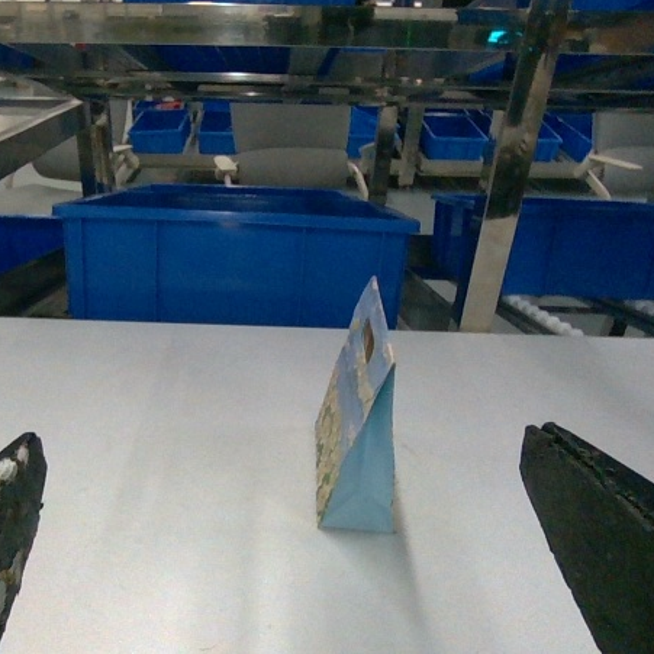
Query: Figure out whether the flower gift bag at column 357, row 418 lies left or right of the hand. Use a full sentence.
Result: Measured against the claw, the flower gift bag at column 357, row 418 lies right.
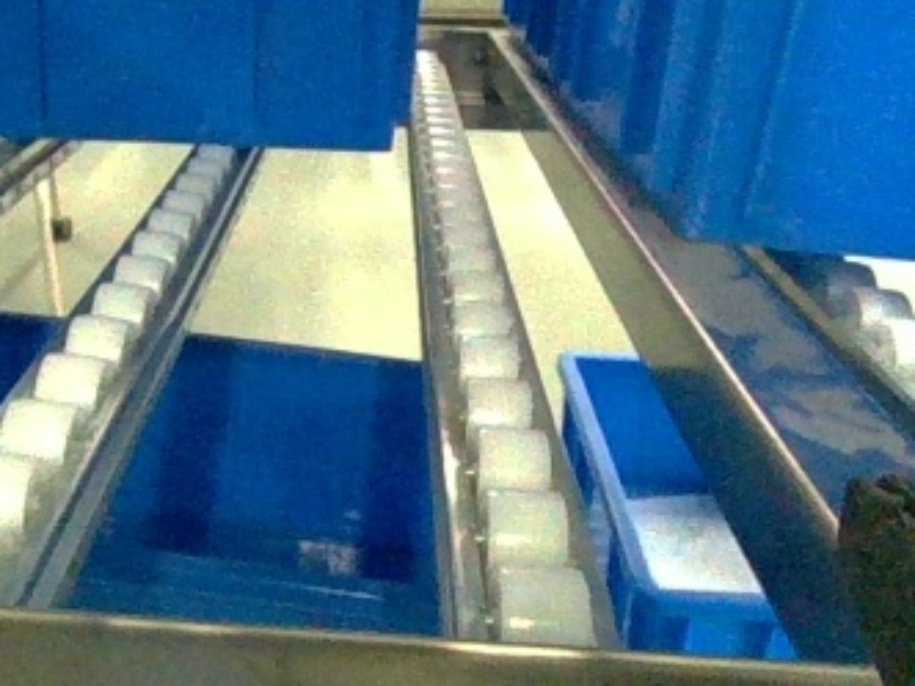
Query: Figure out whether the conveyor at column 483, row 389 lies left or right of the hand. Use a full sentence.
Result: Measured against the claw, the conveyor at column 483, row 389 lies right.
